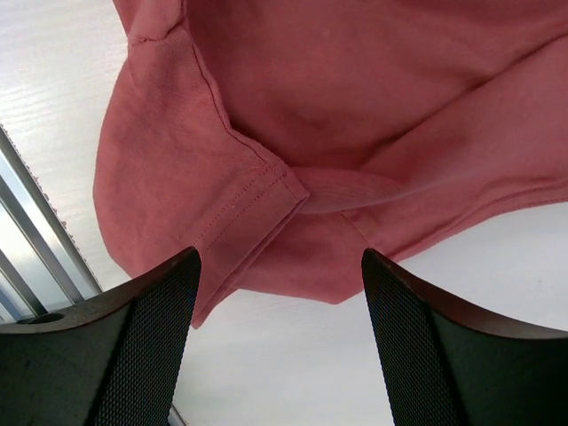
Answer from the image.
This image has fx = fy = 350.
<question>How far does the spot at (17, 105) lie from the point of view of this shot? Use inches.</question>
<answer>6.6 inches.</answer>
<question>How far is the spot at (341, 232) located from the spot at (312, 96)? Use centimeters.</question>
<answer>7.2 centimeters.</answer>
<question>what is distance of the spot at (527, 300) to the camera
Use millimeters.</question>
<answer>219 millimeters.</answer>
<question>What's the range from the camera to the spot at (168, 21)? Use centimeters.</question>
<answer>12.2 centimeters.</answer>
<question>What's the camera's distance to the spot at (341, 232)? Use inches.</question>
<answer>7.3 inches.</answer>
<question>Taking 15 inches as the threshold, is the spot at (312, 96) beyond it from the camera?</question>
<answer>Nope.</answer>
